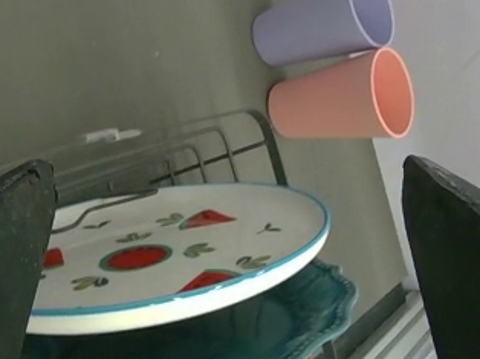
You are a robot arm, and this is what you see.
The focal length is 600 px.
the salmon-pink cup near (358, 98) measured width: 71 millimetres
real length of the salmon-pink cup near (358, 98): 143 millimetres
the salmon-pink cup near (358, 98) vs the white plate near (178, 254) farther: the salmon-pink cup
